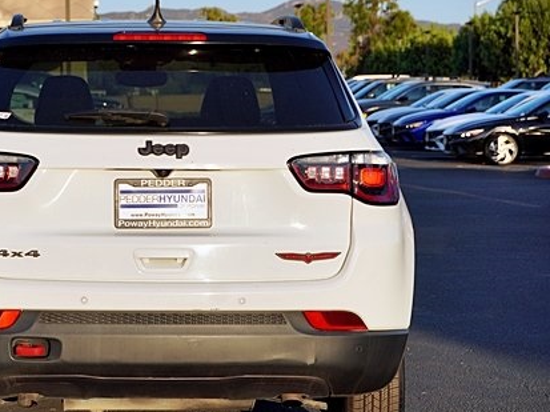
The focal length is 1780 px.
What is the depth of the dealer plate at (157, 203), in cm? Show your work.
Edge pixels: (114, 203), (211, 203)
True span ~ 30.7 cm
Apparent span = 211 - 114 = 97 px
Depth = focal length * true span / apparent span = 1780 * 30.7 / 97 = 563.4 cm
